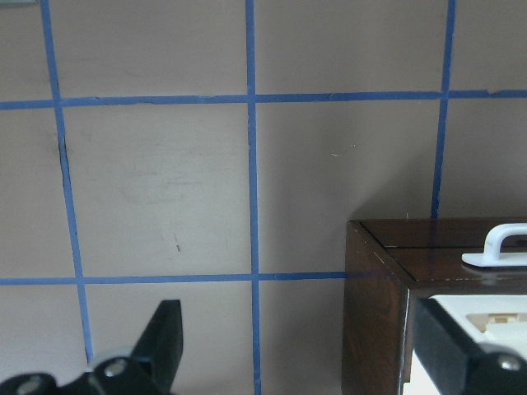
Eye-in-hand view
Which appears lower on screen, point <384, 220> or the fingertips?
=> The fingertips.
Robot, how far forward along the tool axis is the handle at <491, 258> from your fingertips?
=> ~0.21m.
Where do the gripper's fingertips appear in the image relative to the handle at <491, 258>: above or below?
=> Below.
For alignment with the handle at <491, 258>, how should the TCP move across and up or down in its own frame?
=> Right by 0.20m, down by 0.02m.
